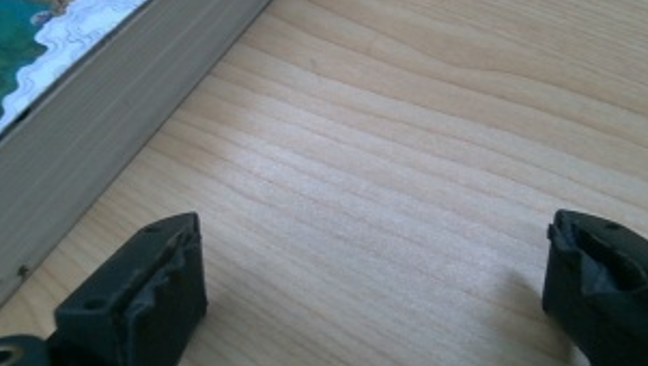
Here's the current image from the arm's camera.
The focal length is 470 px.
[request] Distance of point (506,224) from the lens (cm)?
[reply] 11.3cm
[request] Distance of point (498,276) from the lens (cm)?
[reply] 10.5cm
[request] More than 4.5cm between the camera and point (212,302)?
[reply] yes
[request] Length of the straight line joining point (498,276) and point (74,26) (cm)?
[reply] 10.9cm
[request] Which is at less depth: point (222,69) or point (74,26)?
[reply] point (74,26)
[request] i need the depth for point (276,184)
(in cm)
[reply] 12.1cm
